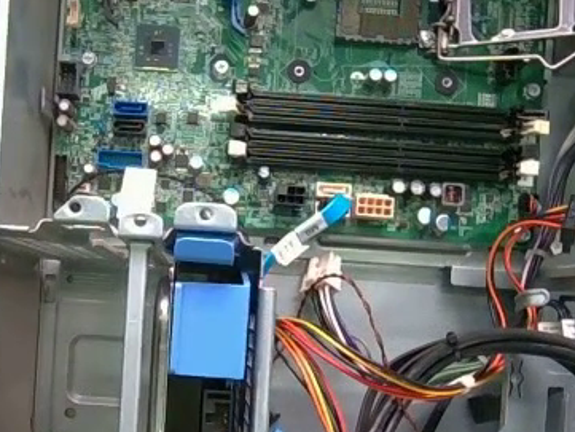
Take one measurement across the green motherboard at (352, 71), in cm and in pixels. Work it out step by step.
Physical size ≈ 24.5 cm
Endpoints: (62, 55), (544, 83)
Apparent size = √((544 − 62)² + (83 − 55)²) = 483 px
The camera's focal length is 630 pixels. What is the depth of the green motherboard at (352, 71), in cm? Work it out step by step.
Depth = focal length × physical size / apparent size = 630 × 24.5 / 483 = 32.0 cm
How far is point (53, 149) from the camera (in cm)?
31.7
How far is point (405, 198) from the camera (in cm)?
31.7
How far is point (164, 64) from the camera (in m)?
0.32
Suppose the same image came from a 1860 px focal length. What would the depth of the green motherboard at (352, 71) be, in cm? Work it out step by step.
Depth = focal length × physical size / apparent size = 1860 × 24.5 / 483 = 94.3 cm
